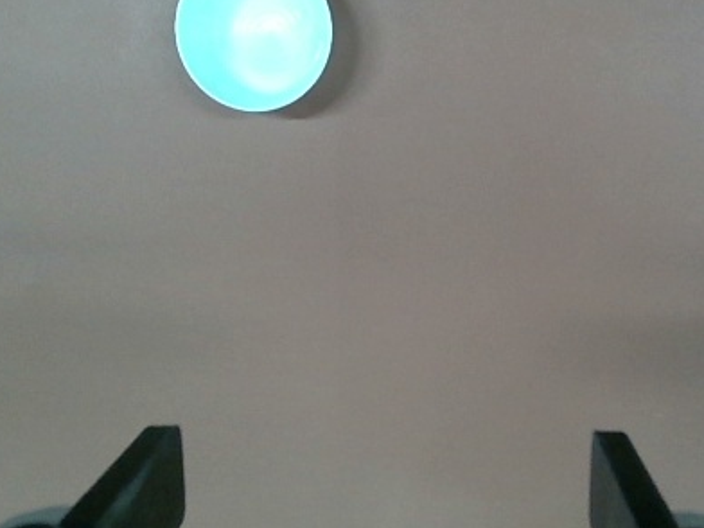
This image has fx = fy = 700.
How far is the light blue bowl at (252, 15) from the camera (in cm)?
53.4
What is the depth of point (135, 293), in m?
0.600
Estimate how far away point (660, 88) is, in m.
0.550
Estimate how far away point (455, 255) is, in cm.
58.0
